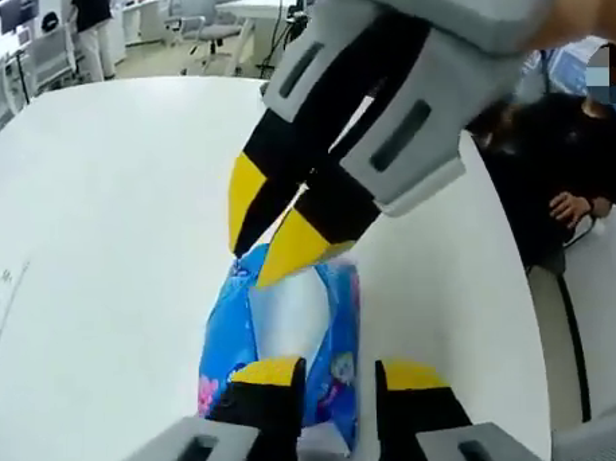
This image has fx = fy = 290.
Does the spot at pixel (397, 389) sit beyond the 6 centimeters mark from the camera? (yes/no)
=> Yes
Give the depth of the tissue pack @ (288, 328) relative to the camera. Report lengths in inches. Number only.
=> 5.9
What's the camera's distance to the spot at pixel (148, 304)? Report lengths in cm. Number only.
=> 20.4
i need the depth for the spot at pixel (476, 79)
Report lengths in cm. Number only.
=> 6.2
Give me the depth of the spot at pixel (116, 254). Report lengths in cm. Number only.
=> 22.8
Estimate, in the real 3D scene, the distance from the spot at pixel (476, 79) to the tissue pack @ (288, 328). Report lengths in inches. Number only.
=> 5.6
